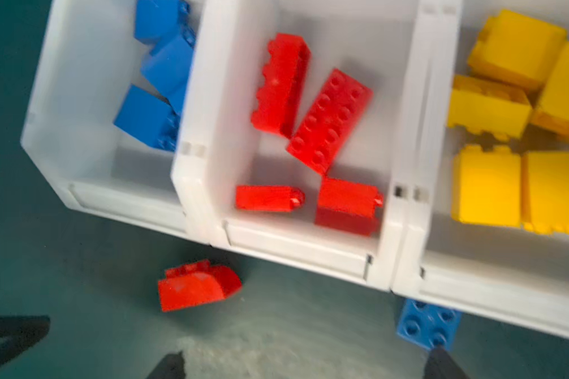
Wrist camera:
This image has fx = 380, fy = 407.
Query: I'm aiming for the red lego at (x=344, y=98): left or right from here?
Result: Going by the photo, right.
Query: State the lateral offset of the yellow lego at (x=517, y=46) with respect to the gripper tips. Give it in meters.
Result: Estimate: 0.135 m right.
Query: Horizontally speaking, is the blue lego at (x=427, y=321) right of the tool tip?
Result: Yes
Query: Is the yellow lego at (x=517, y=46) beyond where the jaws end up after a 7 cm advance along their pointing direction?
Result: Yes
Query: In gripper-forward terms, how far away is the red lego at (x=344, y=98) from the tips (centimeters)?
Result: Approx. 18.6 cm.
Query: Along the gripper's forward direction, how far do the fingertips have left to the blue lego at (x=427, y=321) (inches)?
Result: Approximately 4.2 in.
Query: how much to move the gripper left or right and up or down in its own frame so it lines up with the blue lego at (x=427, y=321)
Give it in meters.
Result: It's 0.084 m right and 0.104 m down in the gripper's frame.
